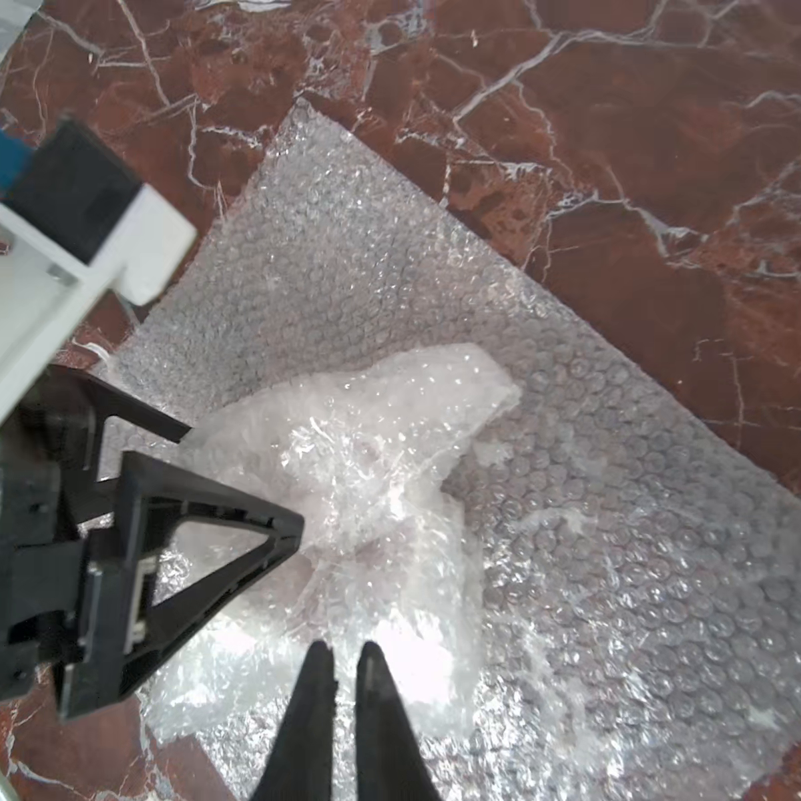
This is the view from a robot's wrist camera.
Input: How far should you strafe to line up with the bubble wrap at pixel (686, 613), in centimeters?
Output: 16.3 centimeters to the right.
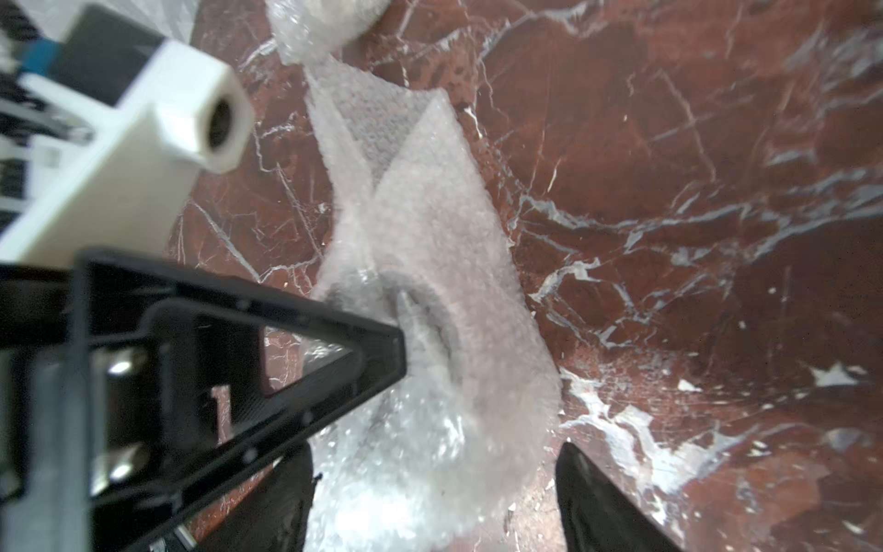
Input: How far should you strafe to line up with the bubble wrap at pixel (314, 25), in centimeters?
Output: 9.3 centimeters to the left.
